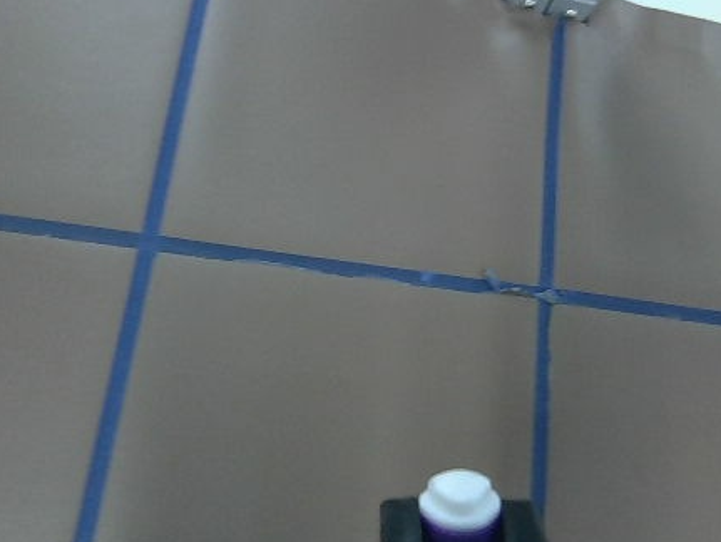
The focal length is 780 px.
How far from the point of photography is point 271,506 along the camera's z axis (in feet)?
1.388

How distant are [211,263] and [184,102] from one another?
0.107 metres

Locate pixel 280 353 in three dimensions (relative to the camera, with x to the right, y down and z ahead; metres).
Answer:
(-0.046, 0.048, 0.450)

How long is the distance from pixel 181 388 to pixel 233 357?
0.033 m

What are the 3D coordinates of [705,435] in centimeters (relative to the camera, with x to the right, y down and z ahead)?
(21.6, 10.4, 47.7)

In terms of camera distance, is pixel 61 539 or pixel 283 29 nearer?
pixel 61 539

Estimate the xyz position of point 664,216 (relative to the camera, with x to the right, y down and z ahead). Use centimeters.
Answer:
(20.9, -3.7, 52.3)

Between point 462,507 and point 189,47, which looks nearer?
point 462,507

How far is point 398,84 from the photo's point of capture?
520 mm

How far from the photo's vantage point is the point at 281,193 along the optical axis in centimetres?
48.2

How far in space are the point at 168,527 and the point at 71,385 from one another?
3.64 inches

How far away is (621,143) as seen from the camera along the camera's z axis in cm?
53.6

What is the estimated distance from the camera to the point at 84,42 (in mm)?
492

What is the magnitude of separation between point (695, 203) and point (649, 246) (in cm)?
5.2

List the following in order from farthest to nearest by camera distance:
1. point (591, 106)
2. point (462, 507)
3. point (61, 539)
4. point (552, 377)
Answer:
point (591, 106) > point (552, 377) > point (61, 539) > point (462, 507)

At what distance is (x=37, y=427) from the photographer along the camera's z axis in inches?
16.41

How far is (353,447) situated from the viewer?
1.444 ft

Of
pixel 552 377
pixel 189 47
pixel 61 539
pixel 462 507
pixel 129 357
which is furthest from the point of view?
pixel 189 47

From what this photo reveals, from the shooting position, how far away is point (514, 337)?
1.565 ft

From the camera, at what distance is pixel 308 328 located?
45.7 cm

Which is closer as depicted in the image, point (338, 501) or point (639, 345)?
point (338, 501)

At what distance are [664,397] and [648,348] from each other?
0.105ft

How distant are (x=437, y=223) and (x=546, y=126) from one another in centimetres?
11.1
